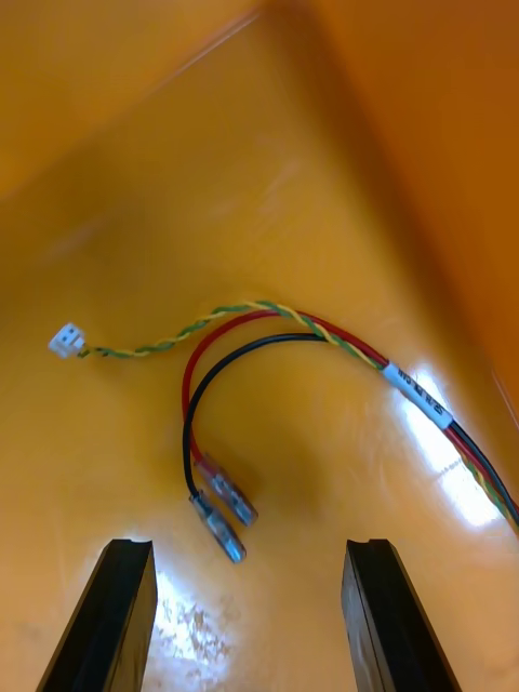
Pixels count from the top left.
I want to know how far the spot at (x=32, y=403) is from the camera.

11.3 cm

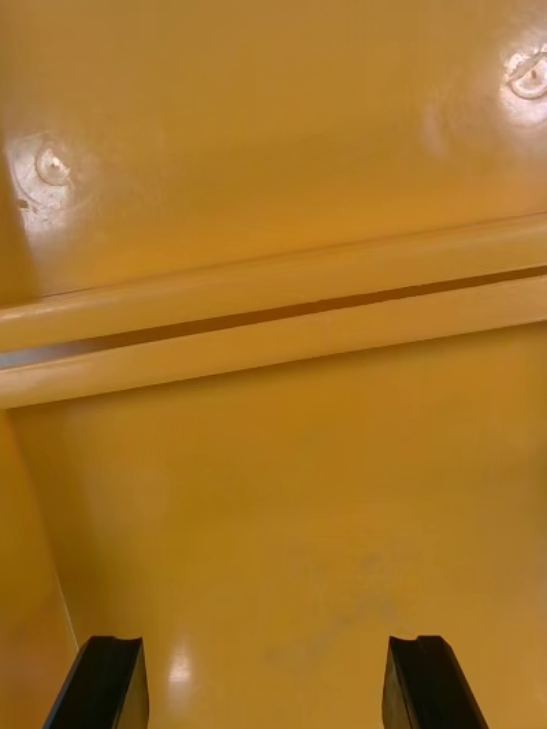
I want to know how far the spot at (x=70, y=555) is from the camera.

27.2 cm

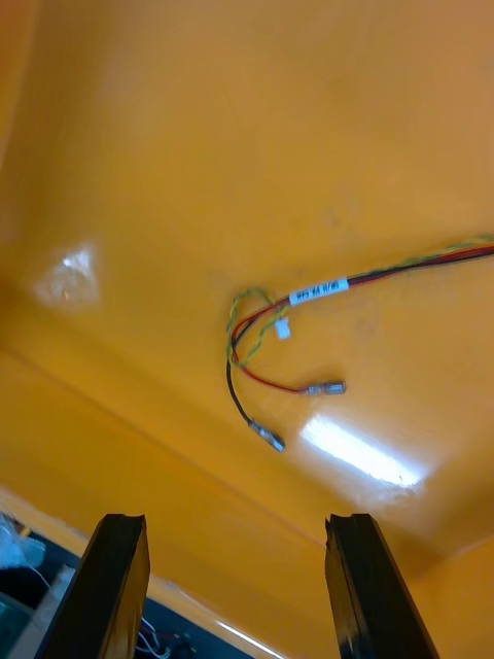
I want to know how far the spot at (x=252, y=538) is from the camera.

22.0 cm

